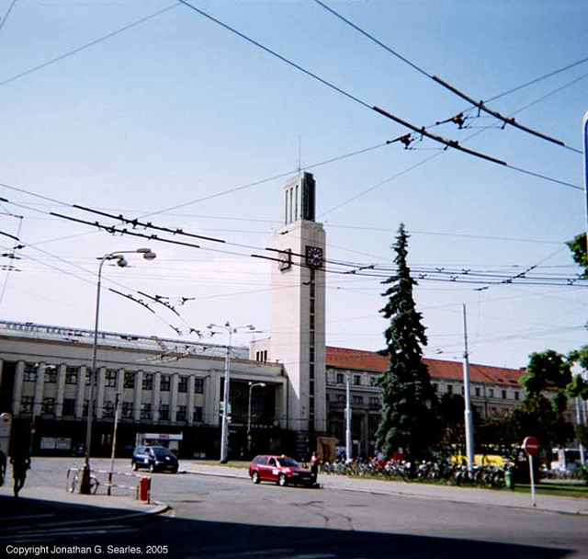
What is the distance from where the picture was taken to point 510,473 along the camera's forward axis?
32812mm

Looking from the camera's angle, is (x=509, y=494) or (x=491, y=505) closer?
(x=491, y=505)

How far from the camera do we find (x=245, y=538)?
44.7 ft

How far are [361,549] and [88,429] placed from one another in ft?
42.3

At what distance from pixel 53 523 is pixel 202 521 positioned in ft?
11.6

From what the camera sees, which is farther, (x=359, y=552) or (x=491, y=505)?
(x=491, y=505)

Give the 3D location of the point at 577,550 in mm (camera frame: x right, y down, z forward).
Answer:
(5329, 5087, 12602)

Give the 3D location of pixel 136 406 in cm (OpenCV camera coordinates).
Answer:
(-1838, 1484, 7819)

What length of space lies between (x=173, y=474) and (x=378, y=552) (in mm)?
30369

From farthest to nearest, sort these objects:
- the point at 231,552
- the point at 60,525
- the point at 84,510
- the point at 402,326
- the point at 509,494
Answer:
the point at 402,326
the point at 509,494
the point at 84,510
the point at 60,525
the point at 231,552

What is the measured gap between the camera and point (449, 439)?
42281mm

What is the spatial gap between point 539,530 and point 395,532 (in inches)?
154

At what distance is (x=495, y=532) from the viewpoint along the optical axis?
1508 cm

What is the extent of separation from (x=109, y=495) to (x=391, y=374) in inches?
1055

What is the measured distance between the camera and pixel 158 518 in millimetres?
17297

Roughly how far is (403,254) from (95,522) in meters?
33.7

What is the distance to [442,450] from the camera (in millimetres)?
42594

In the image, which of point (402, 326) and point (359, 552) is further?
point (402, 326)

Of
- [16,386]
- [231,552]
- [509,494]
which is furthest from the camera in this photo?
[16,386]

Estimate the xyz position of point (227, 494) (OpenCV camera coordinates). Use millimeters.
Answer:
(-2609, 8402, 26250)

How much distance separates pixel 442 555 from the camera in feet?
37.9

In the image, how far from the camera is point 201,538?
44.2 ft

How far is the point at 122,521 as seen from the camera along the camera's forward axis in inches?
632
